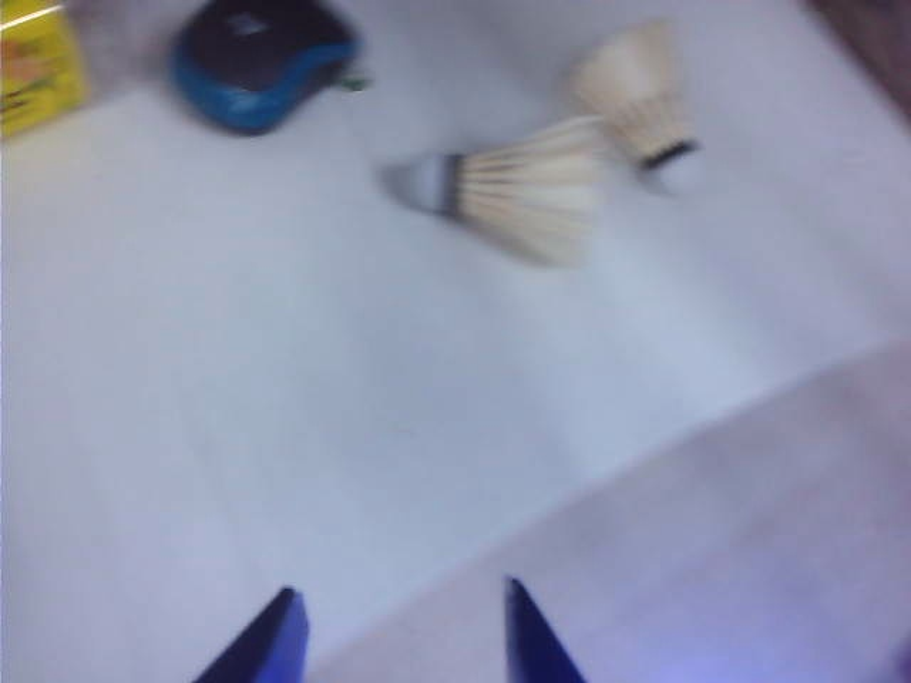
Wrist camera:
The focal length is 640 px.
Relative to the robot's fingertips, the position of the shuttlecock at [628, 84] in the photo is higher.
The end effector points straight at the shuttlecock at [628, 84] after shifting 8.9 cm right and 3.4 cm up.
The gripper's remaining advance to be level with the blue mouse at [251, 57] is 23.3 cm.
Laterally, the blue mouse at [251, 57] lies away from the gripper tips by 8.4 cm left.
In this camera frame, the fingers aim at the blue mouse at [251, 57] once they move up.
